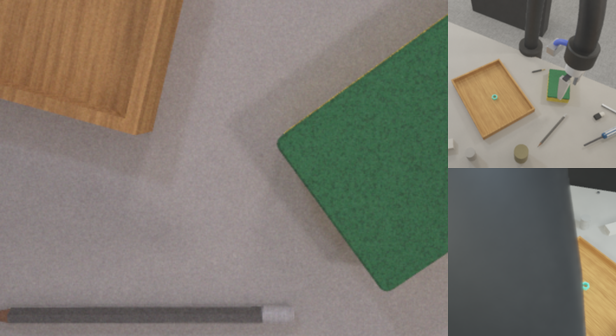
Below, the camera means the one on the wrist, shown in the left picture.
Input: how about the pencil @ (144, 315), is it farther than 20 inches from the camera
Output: No
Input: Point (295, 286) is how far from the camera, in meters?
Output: 0.223 meters
